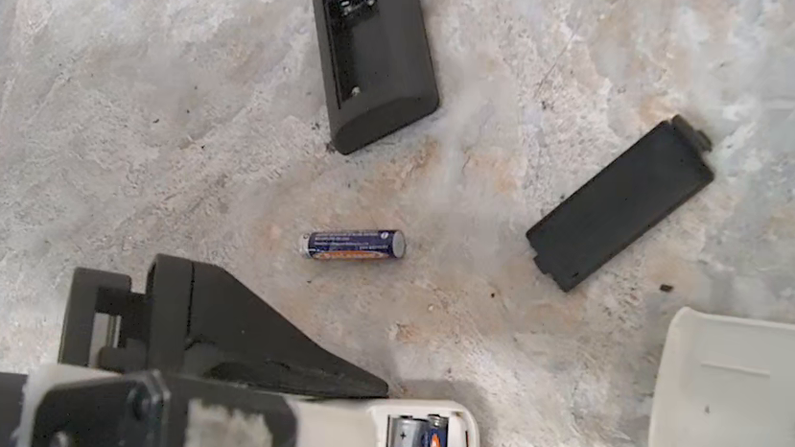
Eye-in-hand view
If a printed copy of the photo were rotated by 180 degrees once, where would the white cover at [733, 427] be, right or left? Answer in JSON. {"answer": "left"}
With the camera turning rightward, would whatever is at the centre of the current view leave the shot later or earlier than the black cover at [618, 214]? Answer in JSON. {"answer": "earlier"}
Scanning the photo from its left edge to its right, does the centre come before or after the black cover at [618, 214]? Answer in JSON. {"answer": "before"}
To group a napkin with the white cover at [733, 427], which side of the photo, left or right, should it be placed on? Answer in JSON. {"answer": "right"}
